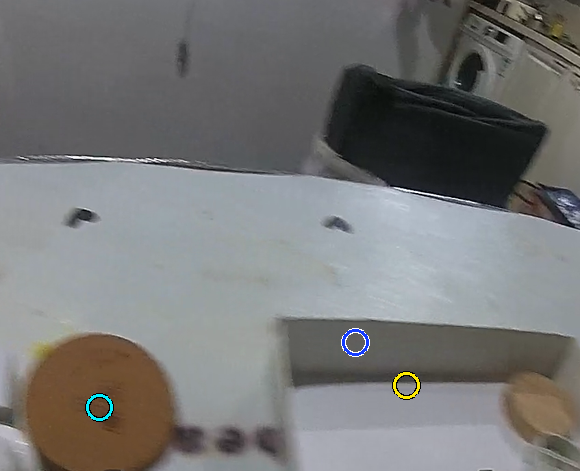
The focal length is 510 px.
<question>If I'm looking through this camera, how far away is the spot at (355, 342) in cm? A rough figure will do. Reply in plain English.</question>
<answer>Roughly 35 cm from the viewpoint.</answer>
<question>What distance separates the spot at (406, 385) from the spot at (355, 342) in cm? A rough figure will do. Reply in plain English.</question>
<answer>Close to 6 cm.</answer>
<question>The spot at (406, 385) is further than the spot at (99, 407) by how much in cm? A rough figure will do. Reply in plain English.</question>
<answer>9 cm.</answer>
